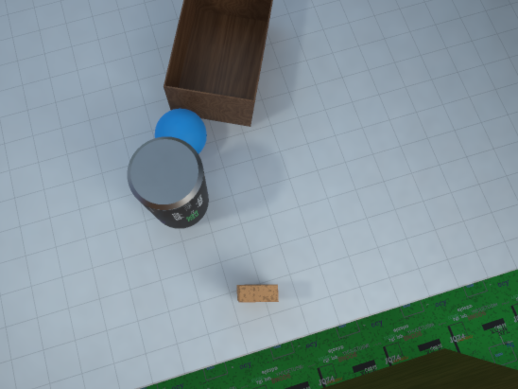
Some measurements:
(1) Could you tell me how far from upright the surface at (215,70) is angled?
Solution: 90°.
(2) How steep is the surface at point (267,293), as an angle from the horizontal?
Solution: 0°.
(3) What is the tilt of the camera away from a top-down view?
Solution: 14°.
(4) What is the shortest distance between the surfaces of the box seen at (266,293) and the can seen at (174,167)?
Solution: 0.082 metres.
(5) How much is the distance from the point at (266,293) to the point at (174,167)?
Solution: 0.150 metres.
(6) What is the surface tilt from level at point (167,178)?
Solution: 0°.
